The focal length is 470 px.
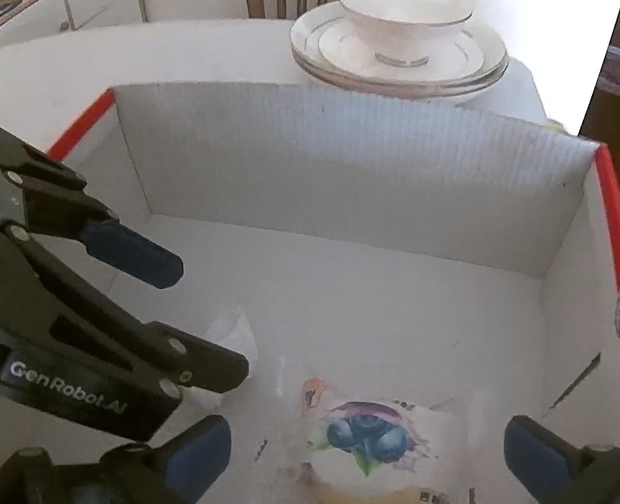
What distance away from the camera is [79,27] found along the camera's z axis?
1.03 metres

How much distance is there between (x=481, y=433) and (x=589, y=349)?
0.254 ft

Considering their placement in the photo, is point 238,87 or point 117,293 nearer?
point 238,87

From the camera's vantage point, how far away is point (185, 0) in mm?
1227

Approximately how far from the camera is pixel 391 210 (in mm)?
277

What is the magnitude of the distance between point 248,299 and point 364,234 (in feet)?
0.27

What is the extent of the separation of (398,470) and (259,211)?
19.2 centimetres

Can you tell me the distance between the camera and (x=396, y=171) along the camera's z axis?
0.841 ft

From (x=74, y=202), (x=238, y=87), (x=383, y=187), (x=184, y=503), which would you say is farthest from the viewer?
(x=383, y=187)

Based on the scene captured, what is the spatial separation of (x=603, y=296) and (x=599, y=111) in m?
2.10

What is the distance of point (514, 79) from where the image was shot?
455 mm

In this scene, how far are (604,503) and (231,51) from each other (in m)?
0.55

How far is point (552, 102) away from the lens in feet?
3.79

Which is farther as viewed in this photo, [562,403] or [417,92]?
[417,92]

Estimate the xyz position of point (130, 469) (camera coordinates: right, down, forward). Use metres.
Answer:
(-0.036, 0.040, 0.080)

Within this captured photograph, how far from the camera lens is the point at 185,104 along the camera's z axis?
26.0 centimetres

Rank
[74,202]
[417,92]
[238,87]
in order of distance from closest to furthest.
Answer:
[74,202] < [238,87] < [417,92]

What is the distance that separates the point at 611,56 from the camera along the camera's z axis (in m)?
2.16

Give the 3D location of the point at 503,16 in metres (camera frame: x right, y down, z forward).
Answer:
(0.460, -0.611, 1.029)

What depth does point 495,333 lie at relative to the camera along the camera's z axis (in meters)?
0.26

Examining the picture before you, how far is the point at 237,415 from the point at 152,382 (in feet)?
0.41

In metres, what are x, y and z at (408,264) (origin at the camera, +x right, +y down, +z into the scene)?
(0.061, 0.007, 0.292)

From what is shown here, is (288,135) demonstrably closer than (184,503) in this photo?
No
